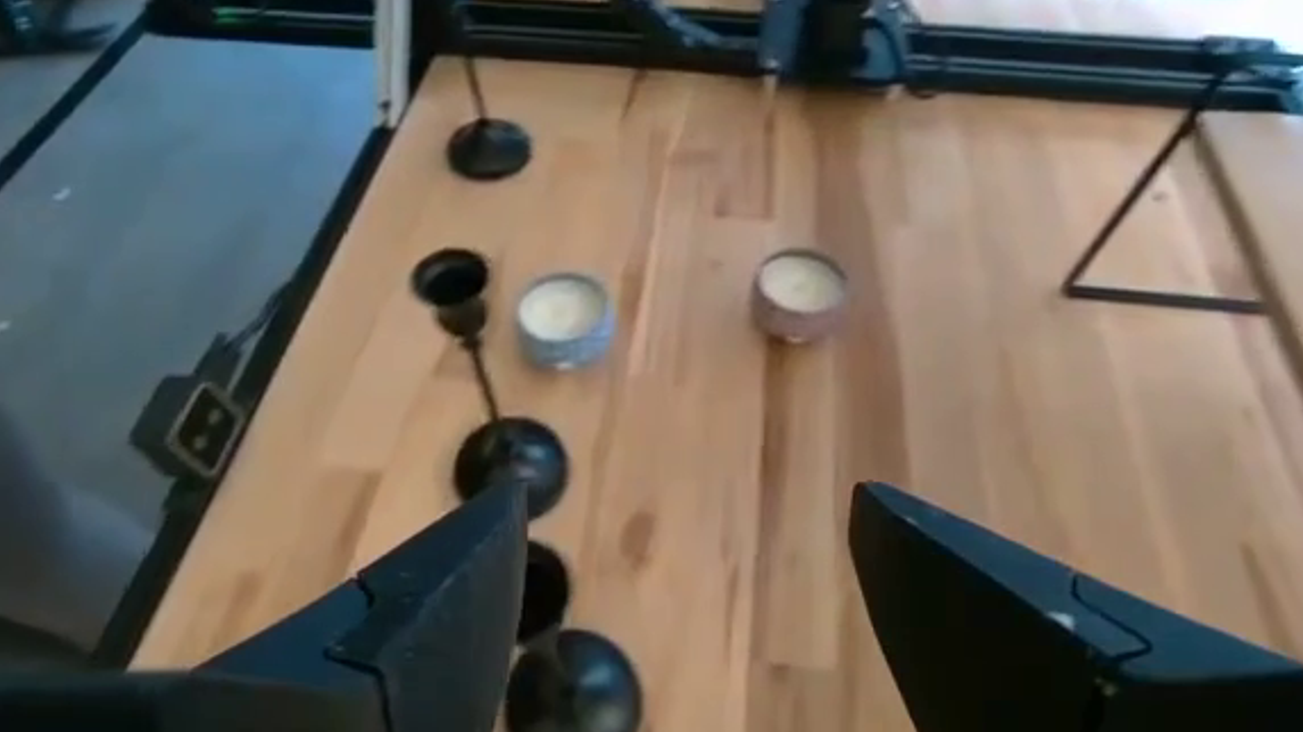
> Is the patterned candle jar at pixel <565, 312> skinnier than 6 in? (Y/N)
Y
> Please state whether the patterned candle jar is down or up from the black candle stick holder at pixel <515, 446> in the image frame.
up
